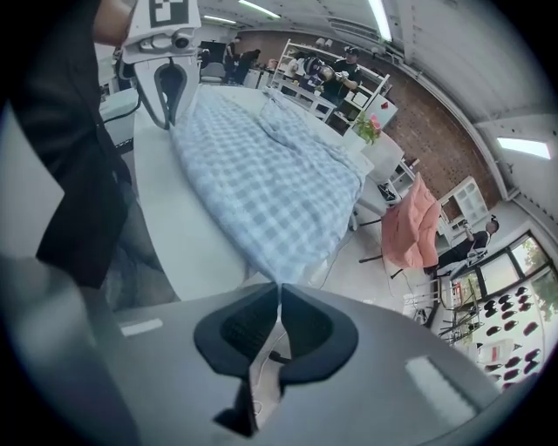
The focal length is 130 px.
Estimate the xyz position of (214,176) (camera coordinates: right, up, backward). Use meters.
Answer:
(-0.081, 0.051, -0.145)

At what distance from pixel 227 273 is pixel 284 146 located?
23.9 centimetres

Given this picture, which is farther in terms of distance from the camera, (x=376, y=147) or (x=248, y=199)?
(x=376, y=147)

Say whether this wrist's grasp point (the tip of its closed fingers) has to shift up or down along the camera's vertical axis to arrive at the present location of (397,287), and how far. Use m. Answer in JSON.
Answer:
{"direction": "down", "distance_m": 0.819}

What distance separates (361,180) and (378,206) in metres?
0.979

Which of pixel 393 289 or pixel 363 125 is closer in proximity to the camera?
pixel 363 125

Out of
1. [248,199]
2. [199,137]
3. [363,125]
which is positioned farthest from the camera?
[363,125]

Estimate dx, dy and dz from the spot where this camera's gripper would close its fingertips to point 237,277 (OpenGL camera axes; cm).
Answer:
(-3.2, 0.1, 0.0)

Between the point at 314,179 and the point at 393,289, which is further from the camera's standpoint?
the point at 393,289

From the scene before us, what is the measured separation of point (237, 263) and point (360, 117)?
1.824 ft

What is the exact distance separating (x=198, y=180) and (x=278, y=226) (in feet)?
0.351

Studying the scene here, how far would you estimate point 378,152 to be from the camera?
39.23 inches

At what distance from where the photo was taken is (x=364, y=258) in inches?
48.55

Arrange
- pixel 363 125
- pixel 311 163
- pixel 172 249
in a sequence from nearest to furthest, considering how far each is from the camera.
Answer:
pixel 172 249, pixel 311 163, pixel 363 125

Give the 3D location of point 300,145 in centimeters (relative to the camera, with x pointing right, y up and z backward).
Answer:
(3.8, 15.2, -25.3)

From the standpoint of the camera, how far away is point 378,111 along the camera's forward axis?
1927 mm

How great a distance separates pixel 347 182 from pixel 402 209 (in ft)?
3.917

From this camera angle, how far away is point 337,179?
0.810ft

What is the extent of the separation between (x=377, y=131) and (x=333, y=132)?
18.9 centimetres

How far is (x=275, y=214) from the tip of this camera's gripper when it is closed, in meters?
0.072

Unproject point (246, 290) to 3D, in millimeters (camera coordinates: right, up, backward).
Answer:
(-27, -54, -89)

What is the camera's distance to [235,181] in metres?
0.152

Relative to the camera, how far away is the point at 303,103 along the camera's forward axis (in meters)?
1.676

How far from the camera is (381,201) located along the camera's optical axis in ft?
3.579

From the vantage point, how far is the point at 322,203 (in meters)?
0.176

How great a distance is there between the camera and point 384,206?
108.0 cm

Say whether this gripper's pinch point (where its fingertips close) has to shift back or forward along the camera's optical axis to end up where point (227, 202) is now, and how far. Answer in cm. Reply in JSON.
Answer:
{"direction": "forward", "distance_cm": 2.7}
